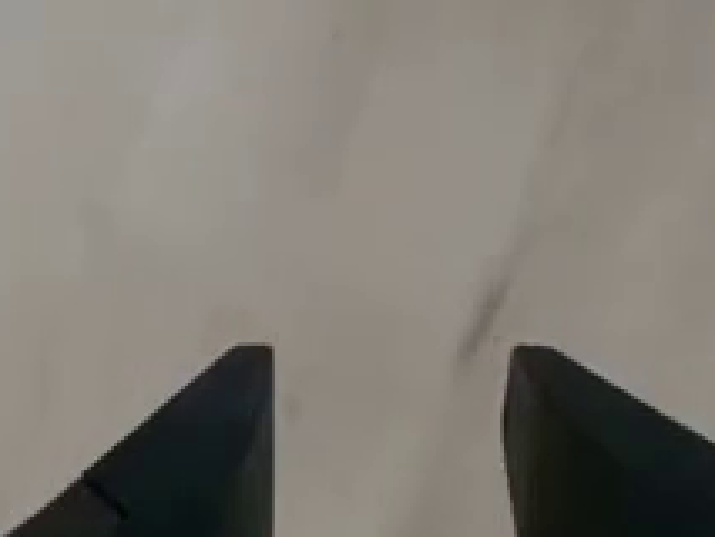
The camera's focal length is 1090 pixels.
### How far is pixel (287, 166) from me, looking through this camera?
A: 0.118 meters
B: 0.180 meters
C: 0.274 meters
C

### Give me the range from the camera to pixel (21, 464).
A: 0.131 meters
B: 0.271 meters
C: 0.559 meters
B

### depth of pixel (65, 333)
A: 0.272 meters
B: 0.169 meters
A

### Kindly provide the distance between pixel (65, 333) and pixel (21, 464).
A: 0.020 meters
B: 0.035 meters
B

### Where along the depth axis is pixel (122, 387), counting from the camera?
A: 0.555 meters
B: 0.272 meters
B

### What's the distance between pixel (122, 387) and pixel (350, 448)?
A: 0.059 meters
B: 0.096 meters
A

